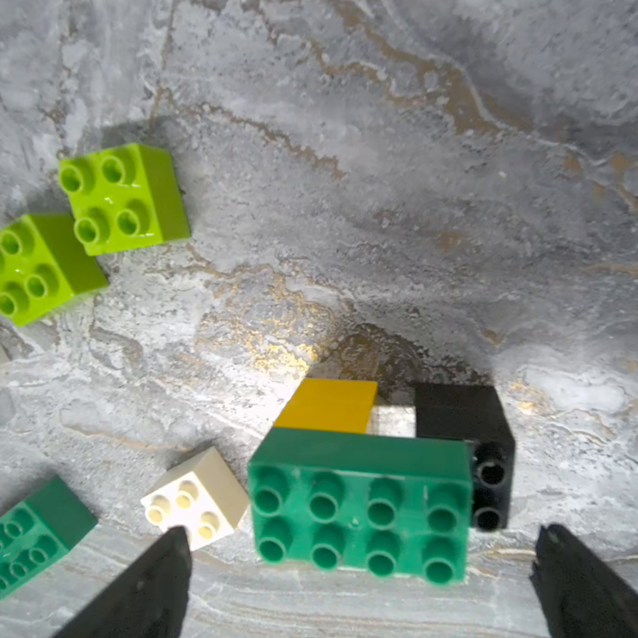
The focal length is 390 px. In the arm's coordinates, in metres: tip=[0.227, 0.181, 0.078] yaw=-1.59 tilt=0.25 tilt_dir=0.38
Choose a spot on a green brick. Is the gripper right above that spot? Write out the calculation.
Green brick: at (357, 500)
Spot straight below the gripper: (374, 527)
Error right in the picture ≈ -0.004 m
Error up in the picture ≈ 0.007 m
Picture right, in the arm's axes = (cos(yaw), sin(yaw)) = (cos(-1.59), sin(-1.59)) = (-0.019, -1.000)
Picture up, in the arm's axes = (-sin(yaw), cos(yaw)) = (1.000, -0.019)
Move = error right × picture right + error up × picture up = -0.004 × (-0.019, -1.000) + 0.007 × (1.000, -0.019) = (0.007, 0.004) m
Goal = tip + move = (0.227, 0.181) + (0.007, 0.004) = (0.234, 0.185) m
Length of the move = √(0.007² + 0.004²) = 0.008 m
Lined up (within 0.02 m)? 0.008 < 0.02, so yes
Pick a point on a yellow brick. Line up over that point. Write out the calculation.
Yellow brick: at (330, 406)
Spot straight below the gripper: (374, 527)
Error right in the picture ≈ -0.018 m
Error up in the picture ≈ 0.016 m
Picture right, in the arm's axes = (cos(yaw), sin(yaw)) = (cos(-1.59), sin(-1.59)) = (-0.019, -1.000)
Picture up, in the arm's axes = (-sin(yaw), cos(yaw)) = (1.000, -0.019)
Move = error right × picture right + error up × picture up = -0.018 × (-0.019, -1.000) + 0.016 × (1.000, -0.019) = (0.016, 0.018) m
Goal = tip + move = (0.227, 0.181) + (0.016, 0.018) = (0.243, 0.199) m
Length of the move = √(0.016² + 0.018²) = 0.024 m
Lined up before the move (within 0.02 m)? 0.024 ≥ 0.02, so no
